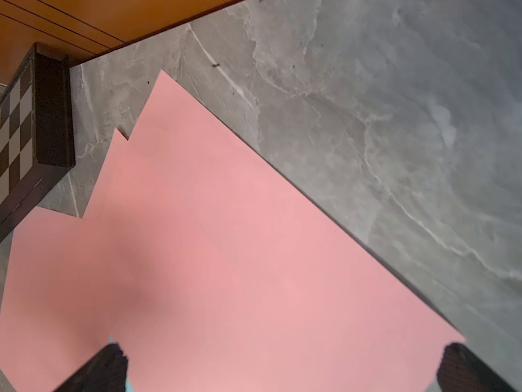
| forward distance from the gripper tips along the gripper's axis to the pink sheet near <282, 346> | 7 cm |
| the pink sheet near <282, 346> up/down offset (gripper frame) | down: 8 cm |
